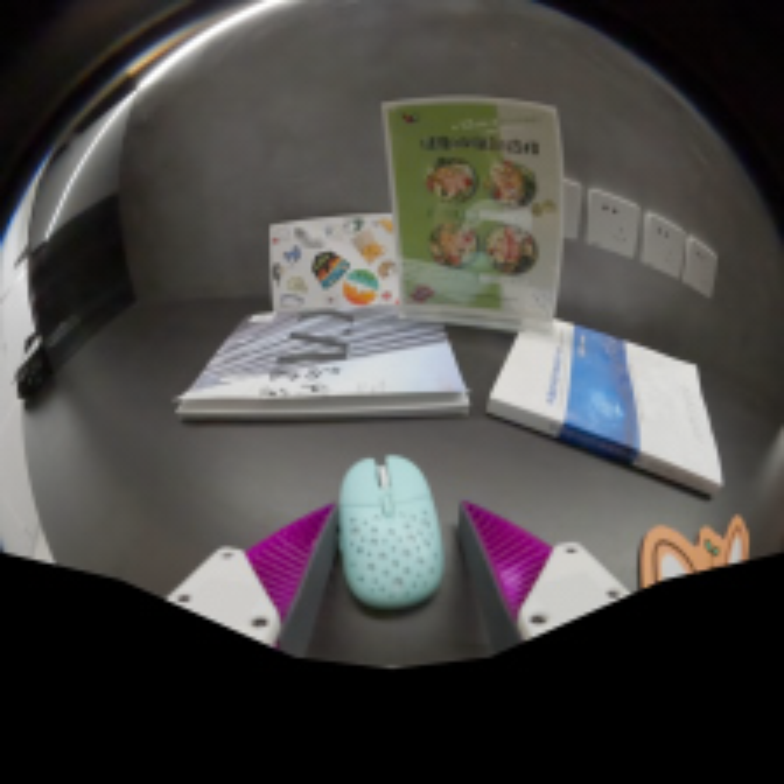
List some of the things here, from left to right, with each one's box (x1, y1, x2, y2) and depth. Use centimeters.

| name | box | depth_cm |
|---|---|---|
| white gray book | [175, 308, 469, 420] | 32.9 |
| mint green computer mouse | [340, 455, 444, 609] | 13.0 |
| green menu sign | [382, 98, 564, 329] | 28.6 |
| white and blue book | [486, 322, 721, 494] | 27.1 |
| white wall socket | [564, 178, 581, 238] | 29.5 |
| white wall socket | [588, 189, 640, 259] | 29.6 |

